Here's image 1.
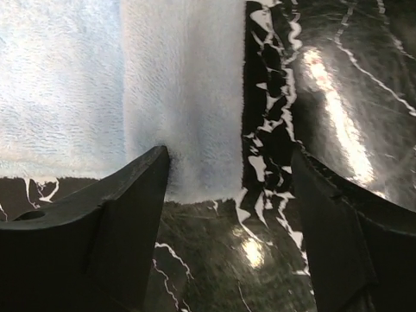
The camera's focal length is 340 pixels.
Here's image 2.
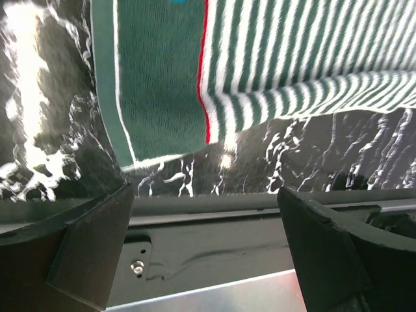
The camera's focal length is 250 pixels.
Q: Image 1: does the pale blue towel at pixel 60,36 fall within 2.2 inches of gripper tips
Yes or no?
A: No
